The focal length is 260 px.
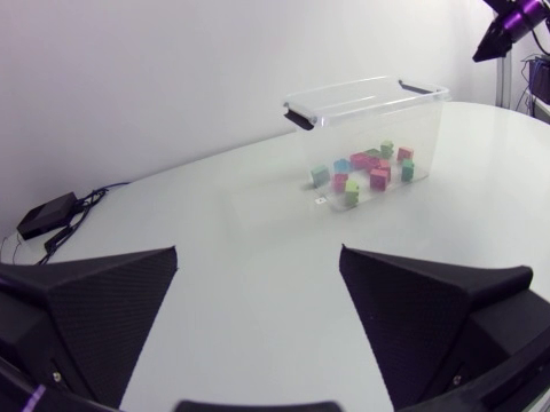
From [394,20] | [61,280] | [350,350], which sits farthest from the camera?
[394,20]

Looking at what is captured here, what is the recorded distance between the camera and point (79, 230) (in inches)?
21.57

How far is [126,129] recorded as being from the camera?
0.649m

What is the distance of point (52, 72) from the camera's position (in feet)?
1.548

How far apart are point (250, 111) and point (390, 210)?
504mm

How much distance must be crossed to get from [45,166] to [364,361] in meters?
0.981

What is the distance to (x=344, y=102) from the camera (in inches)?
19.27

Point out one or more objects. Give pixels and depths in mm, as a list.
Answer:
- bricks [382, 180]: 428 mm
- black box [47, 213]: 558 mm

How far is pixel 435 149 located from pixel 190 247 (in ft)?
1.955

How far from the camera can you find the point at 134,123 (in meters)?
0.646

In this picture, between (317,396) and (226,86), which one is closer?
(317,396)

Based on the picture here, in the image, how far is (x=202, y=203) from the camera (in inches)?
21.46

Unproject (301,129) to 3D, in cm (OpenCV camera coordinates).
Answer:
(4.4, -12.1, 40.2)

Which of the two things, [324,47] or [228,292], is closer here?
[228,292]

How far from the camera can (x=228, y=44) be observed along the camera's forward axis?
23.78 inches

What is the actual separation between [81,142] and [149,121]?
239mm

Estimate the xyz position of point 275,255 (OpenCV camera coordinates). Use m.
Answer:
(0.001, 0.075, 0.386)

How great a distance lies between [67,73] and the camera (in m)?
0.495
